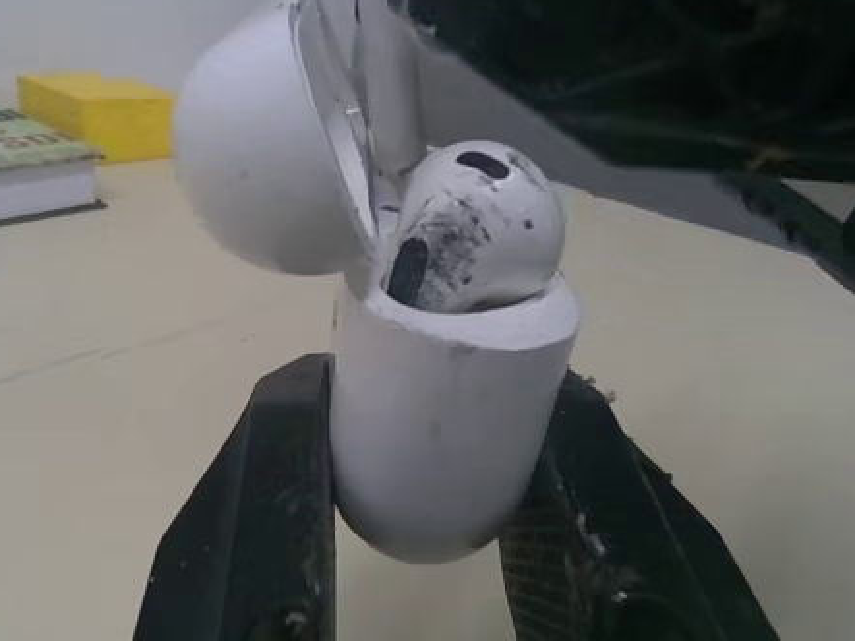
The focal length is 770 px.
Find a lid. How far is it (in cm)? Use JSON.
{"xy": [262, 140], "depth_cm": 5.8}
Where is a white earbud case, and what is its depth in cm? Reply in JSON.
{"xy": [442, 421], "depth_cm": 6.2}
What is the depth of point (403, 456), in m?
0.07
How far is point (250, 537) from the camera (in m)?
0.06
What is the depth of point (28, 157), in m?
0.43
